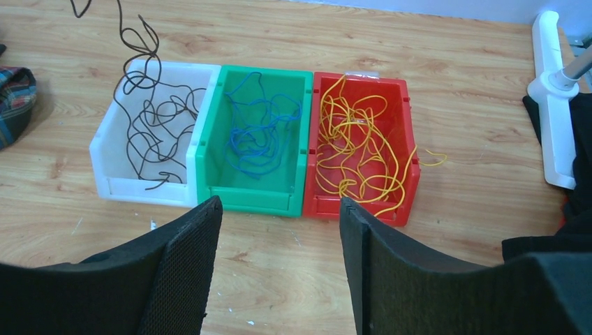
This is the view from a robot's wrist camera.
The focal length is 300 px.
gripper pushed 0.22m where it points... still short of the white bin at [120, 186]? Return a boolean. -> false
Is the white bin left or right of the gripper, and by how much? -> 0.196m to the left
